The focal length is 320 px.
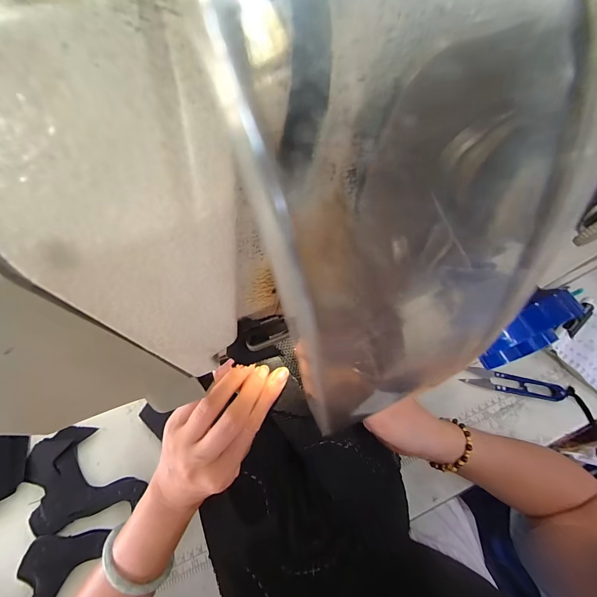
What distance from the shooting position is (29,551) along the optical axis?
0.348 meters

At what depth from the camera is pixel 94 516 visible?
1.255 ft

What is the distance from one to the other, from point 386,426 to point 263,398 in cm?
9.9

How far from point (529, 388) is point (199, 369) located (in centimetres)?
46.7

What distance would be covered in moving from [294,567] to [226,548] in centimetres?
6.6

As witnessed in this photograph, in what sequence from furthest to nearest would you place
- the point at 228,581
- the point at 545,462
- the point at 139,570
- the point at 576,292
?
the point at 576,292
the point at 545,462
the point at 228,581
the point at 139,570

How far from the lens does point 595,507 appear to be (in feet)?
1.015

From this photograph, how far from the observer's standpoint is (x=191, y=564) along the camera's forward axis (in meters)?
0.353

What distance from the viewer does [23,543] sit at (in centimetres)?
36.0

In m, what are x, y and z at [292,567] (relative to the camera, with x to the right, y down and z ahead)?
(-0.007, 0.250, 0.302)

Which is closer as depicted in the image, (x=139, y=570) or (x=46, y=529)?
(x=139, y=570)

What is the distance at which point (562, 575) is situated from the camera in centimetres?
34.9

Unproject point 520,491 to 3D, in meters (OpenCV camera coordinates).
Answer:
(0.215, 0.188, 0.320)

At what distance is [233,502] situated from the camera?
0.316 m

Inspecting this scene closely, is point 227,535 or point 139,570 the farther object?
point 227,535

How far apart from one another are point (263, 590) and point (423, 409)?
8.60 inches

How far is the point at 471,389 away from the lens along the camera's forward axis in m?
0.432

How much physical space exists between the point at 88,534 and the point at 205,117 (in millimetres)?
491

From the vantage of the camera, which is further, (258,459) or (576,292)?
(576,292)

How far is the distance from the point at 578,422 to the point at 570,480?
0.123 m

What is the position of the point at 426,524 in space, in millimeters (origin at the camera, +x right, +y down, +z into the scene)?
(197, 351, 508)

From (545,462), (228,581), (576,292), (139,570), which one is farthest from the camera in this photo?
(576,292)

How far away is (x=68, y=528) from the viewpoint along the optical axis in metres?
0.370
